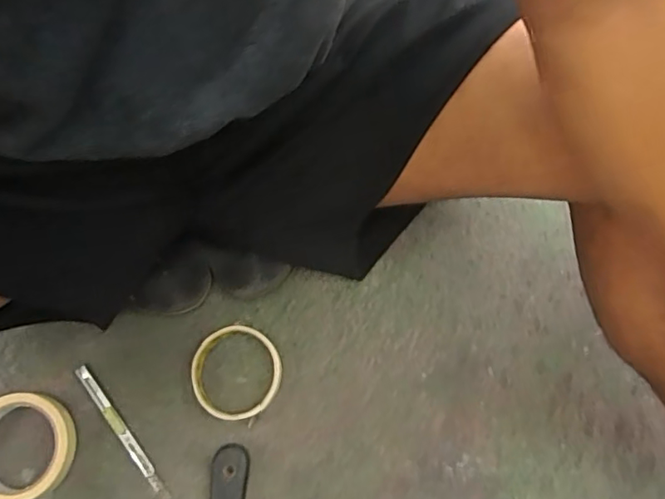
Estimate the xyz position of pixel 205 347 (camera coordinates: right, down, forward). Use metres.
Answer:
(-0.122, 0.094, 0.536)

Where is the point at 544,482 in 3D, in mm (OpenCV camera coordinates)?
(189, 207, 496)

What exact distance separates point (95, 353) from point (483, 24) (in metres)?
0.45

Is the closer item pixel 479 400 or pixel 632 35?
pixel 632 35

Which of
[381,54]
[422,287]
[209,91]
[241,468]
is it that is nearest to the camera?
[209,91]

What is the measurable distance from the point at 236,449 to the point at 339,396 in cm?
10.5

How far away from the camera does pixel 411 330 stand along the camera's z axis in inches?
21.33

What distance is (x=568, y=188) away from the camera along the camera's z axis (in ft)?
1.18

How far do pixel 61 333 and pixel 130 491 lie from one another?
168 mm

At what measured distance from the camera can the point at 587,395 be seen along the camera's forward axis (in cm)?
51.7

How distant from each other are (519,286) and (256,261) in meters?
0.26

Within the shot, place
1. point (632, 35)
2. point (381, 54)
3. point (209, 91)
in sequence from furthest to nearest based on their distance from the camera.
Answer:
point (381, 54)
point (209, 91)
point (632, 35)

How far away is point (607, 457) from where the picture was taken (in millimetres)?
500

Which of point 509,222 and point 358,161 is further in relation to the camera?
point 509,222

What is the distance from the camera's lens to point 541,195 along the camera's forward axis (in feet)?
1.23

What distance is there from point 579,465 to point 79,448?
458mm

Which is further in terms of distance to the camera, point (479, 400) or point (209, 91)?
point (479, 400)

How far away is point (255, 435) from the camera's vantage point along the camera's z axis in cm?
51.7

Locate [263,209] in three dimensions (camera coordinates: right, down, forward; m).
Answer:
(-0.058, -0.033, 0.471)

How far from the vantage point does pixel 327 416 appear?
1.711 ft

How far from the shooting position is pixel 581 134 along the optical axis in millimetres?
313

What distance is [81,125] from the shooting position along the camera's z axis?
32.8cm

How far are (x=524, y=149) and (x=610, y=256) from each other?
107 millimetres
